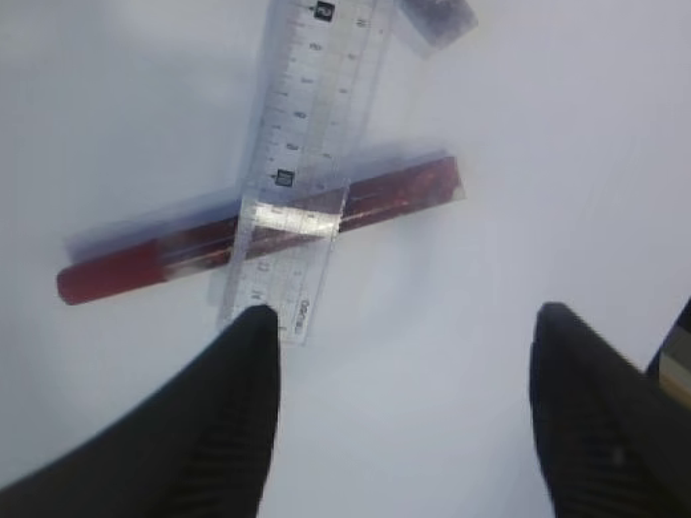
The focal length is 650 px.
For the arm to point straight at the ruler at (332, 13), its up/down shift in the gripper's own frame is 4.9 cm up.
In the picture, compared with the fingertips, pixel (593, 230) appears higher.
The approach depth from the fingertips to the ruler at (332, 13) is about 9.2 cm.
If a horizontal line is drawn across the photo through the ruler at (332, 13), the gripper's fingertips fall below it.
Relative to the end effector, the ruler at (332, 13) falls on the left.
